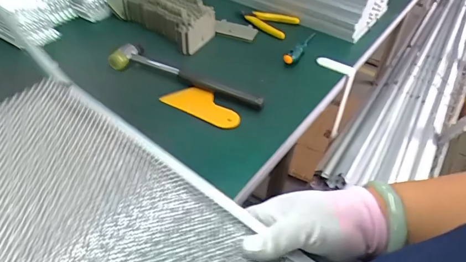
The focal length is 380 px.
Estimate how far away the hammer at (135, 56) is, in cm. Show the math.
Edge pixels: (109, 55), (263, 99)
Real size across the view ≈ 22.9 cm
Apparent size = √((263 - 109)² + (99 - 55)²) = 160 px
Depth = focal length × real size / apparent size = 380 × 22.9 / 160 = 54.4 cm
